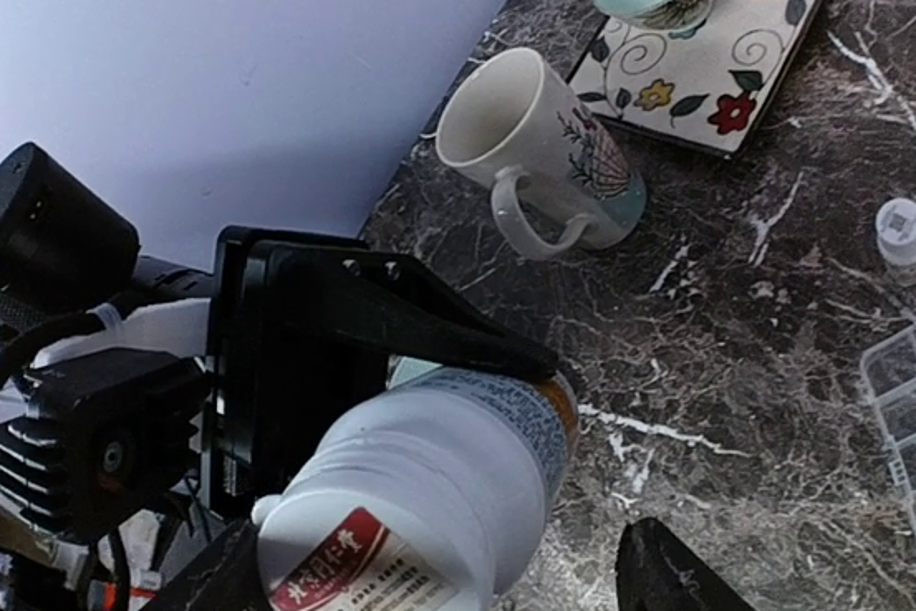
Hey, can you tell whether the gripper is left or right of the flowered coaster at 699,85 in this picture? left
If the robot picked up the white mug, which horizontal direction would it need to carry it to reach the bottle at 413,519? left
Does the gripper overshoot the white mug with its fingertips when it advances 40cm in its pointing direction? yes
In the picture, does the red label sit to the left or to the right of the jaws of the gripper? left
